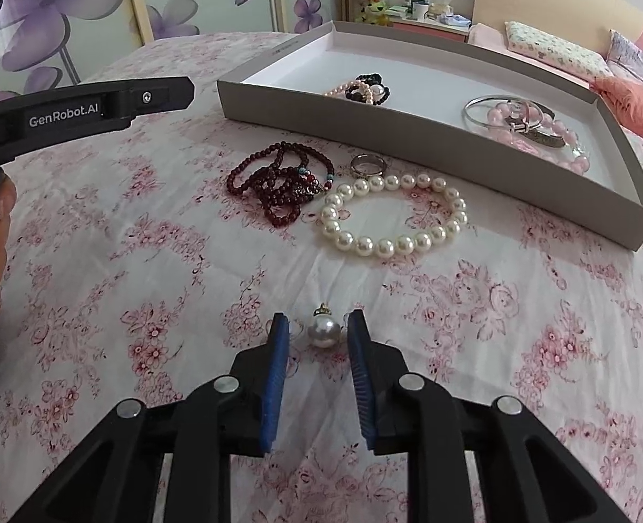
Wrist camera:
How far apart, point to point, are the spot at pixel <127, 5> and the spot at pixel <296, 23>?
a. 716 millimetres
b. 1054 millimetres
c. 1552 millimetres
b. 1054 millimetres

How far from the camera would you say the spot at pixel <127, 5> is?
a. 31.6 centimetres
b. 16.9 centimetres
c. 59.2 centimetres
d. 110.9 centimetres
c. 59.2 centimetres

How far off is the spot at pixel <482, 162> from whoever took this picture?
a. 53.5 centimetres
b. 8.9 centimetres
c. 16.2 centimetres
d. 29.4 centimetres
c. 16.2 centimetres

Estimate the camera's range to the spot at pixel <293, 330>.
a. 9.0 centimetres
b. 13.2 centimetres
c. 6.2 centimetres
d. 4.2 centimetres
b. 13.2 centimetres

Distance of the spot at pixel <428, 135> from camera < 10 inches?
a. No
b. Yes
b. Yes

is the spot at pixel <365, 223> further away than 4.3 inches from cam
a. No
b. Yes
b. Yes

